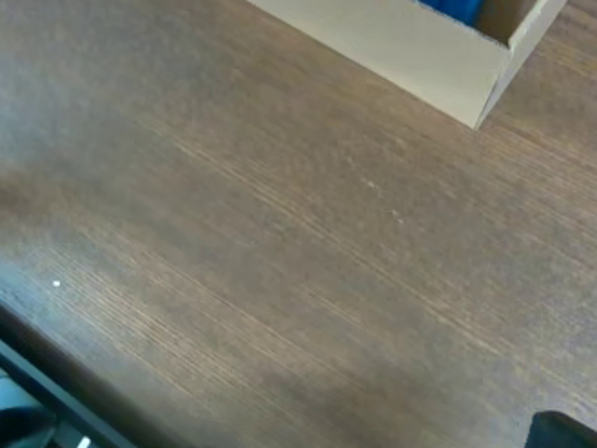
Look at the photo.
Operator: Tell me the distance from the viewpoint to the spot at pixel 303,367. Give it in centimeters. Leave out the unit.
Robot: 32
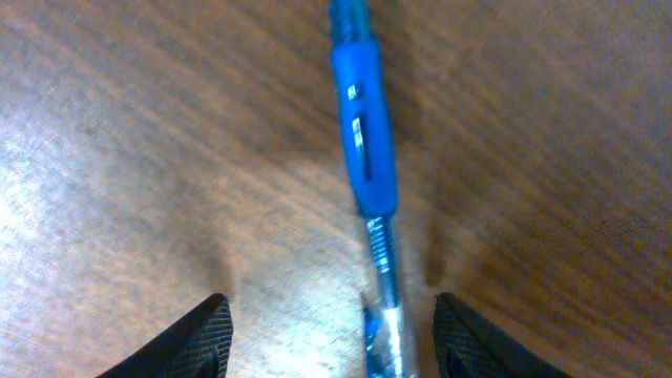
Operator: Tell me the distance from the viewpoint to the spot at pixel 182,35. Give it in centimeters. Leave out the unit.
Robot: 8
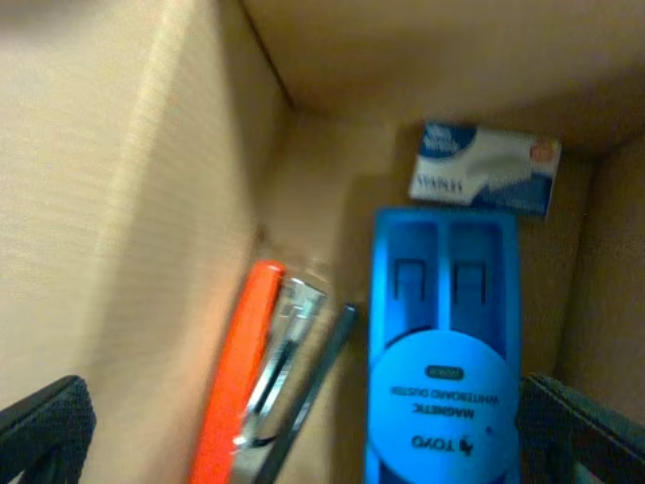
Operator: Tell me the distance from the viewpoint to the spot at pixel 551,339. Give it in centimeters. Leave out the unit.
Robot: 18
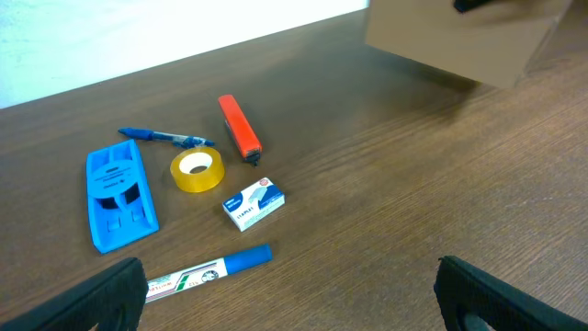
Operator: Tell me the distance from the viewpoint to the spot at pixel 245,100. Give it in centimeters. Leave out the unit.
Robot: 44
